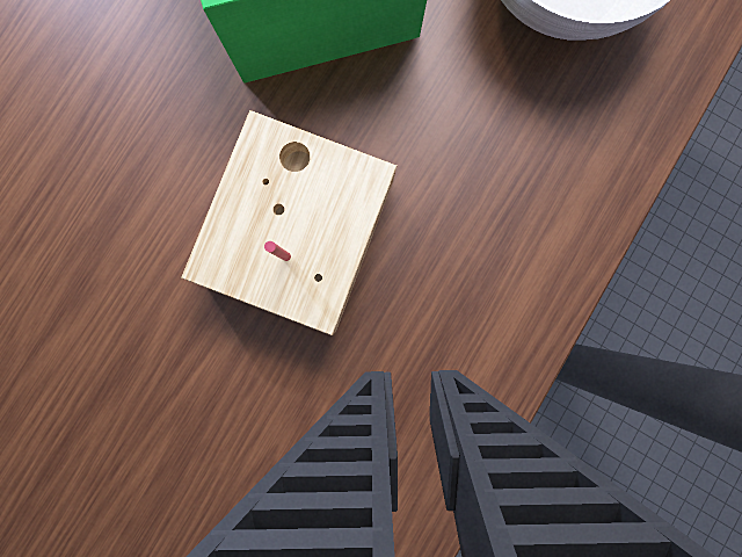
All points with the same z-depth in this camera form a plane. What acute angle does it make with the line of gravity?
86°
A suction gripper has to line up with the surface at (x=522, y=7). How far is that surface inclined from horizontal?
80°
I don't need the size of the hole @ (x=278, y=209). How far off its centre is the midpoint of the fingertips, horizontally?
10 cm
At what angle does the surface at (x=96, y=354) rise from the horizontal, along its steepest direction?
0°
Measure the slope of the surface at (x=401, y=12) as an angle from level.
90°
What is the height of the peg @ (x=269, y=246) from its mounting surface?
4 cm
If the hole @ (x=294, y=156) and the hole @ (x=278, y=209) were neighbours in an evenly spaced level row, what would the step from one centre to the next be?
3 cm
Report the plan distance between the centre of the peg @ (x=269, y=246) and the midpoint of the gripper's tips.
8 cm
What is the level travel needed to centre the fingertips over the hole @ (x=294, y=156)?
13 cm
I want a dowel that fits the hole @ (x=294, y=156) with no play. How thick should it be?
2 cm
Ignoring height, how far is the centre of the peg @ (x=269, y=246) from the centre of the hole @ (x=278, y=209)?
3 cm
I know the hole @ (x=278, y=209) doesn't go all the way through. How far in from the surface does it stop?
1 cm
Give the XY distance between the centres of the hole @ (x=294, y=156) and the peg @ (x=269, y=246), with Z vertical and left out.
6 cm
